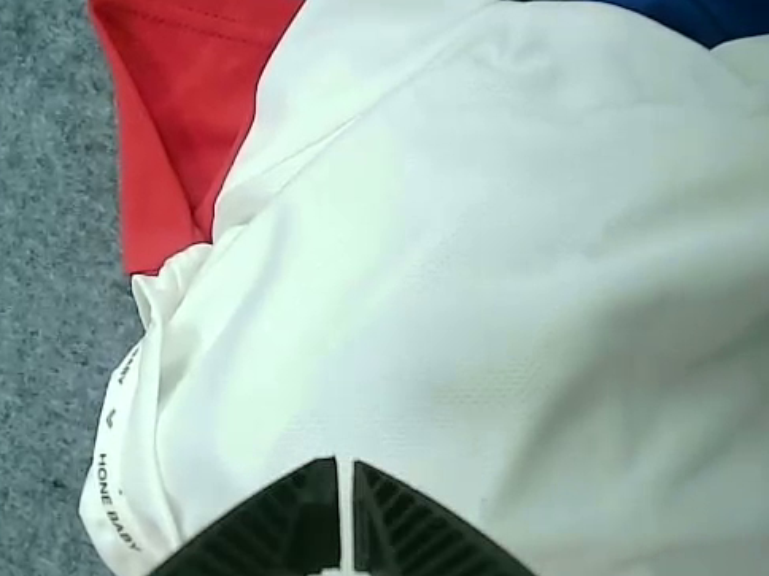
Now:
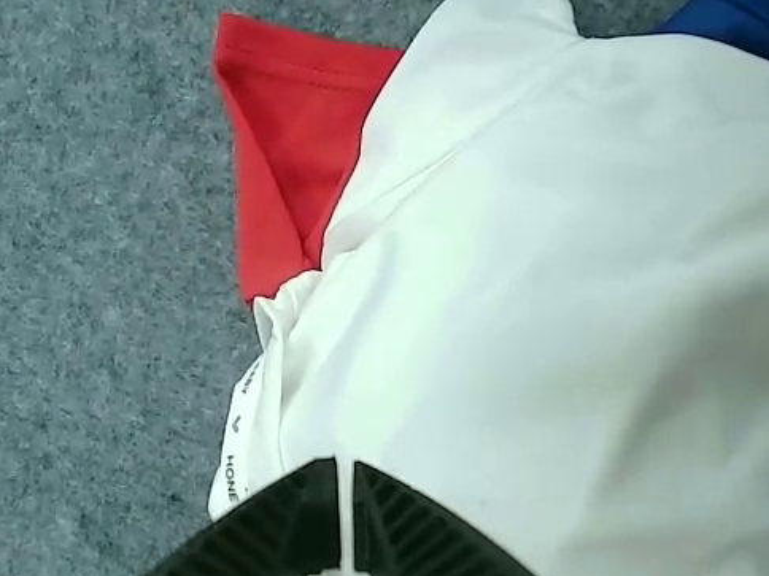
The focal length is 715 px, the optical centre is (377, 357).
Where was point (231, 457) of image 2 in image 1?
[103, 456]
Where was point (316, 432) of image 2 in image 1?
[197, 431]
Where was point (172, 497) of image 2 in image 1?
[54, 483]
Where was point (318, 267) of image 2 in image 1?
[209, 240]
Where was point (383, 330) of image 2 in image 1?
[272, 321]
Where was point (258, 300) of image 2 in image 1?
[136, 279]
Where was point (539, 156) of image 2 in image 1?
[445, 132]
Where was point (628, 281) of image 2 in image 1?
[533, 277]
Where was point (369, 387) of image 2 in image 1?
[255, 385]
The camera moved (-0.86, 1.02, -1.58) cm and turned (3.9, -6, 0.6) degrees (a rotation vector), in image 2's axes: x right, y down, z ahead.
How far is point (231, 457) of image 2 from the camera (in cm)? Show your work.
Match in image 1: (103, 456)
Lens distortion: small
With the camera's turn undone = (103, 456) rotated by (-3.9, 6, -0.6) degrees = (184, 504)
Shift in x = 184 − 231 = -47 px
Pixels from centre = 184 − 377 = -193 px
Depth = (focal length × move right − pixels from centre × move ahead) ÷ shift = (715 × (-0.86) − (-193) × (-1.58)) ÷ (-47) = (-614.9 − 304.94) ÷ (-47) = -919.84 ÷ (-47) = 19.6 cm
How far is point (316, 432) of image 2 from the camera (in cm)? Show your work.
Match in image 1: (197, 431)
Lens distortion: small
With the camera's turn undone = (197, 431) rotated by (-3.9, 6, -0.6) degrees = (275, 480)
Shift in y = 480 − 432 = 48 px
Pixels from centre = 480 − 357 = 123 px
Depth = (focal length × move down − pixels from centre × move ahead) ÷ shift = (715 × 1.02 − 123 × (-1.58)) ÷ 48 = (729.3 − (-194.34)) ÷ 48 = 923.64 ÷ 48 = 19.2 cm
